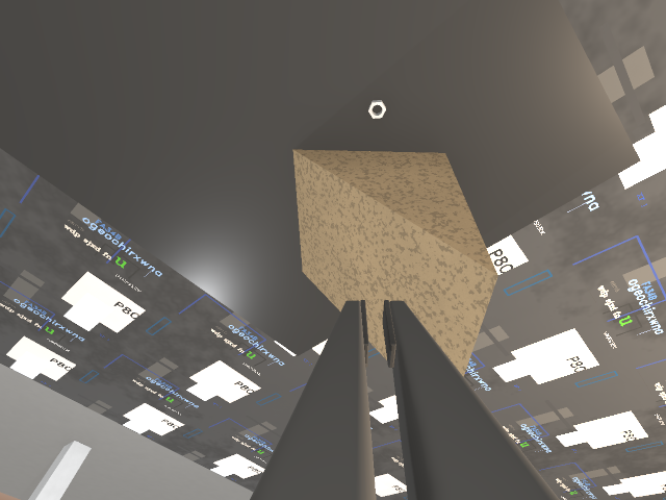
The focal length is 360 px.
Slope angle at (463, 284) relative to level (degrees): 51
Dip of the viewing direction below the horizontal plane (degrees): 53
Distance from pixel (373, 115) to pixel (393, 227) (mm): 85
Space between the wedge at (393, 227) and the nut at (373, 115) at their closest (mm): 23
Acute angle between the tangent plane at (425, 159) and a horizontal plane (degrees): 90
